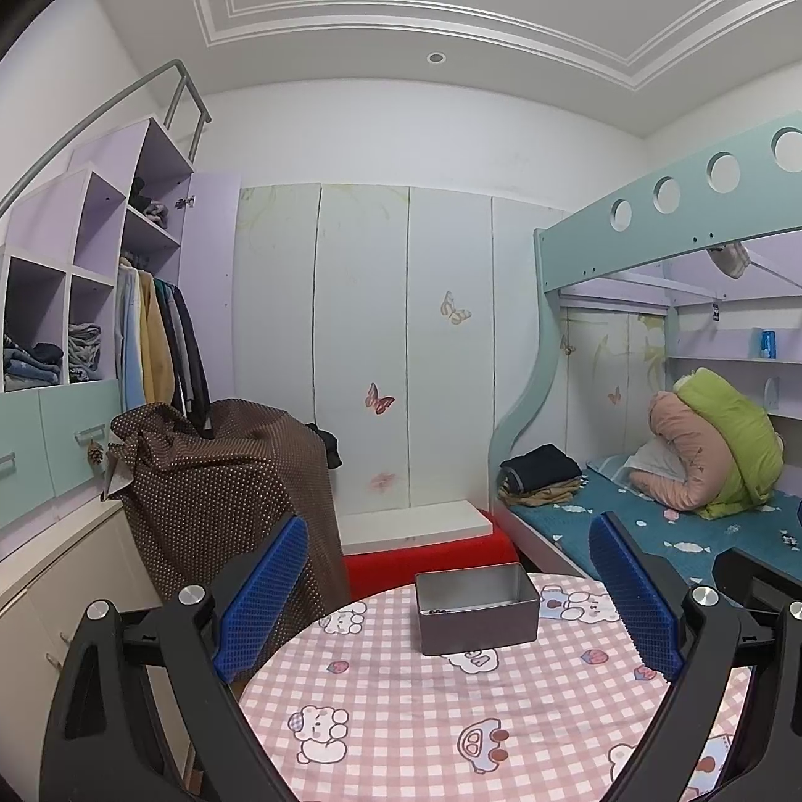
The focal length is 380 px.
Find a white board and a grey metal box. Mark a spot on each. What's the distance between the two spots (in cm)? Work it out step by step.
White board: pixel (451, 285), depth ~ 166.1 cm
Grey metal box: pixel (506, 614), depth ~ 39.8 cm
Offset across the image ~ 81.3 cm
Depth offset = 166.1 - 39.8 = 126.3 cm
Distance = sqrt(offset across the image**2 + depth offset**2) = sqrt(81.3**2 + 126.3**2) = 150.2 cm
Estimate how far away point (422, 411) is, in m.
1.696
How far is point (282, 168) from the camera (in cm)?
137.0
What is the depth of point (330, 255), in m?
1.496
